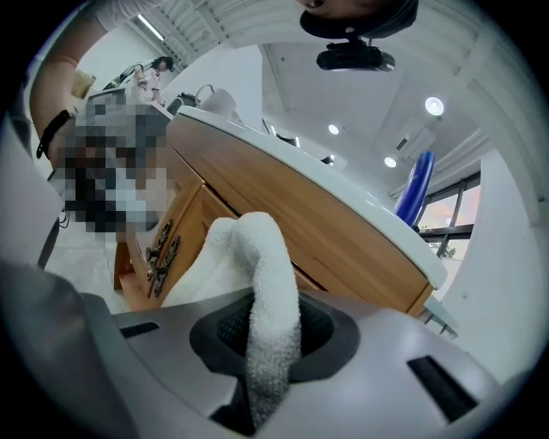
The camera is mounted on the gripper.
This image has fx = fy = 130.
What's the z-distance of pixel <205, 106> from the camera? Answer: 26.5 cm
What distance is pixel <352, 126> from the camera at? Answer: 414.5 cm
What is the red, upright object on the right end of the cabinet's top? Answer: The upright object there is blue, not red.
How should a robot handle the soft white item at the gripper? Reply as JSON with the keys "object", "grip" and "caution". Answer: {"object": "white cloth", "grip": "pinch a thick fold firmly between the jaws", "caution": "keep the loose end from catching on the cabinet handles"}
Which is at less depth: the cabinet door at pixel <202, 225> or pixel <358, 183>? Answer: the cabinet door at pixel <202, 225>
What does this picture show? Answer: A fisheye view from a gripper shows a white cloth at the gripper in front of a wooden cabinet with a pale top, with people partly visible in a bright white room.
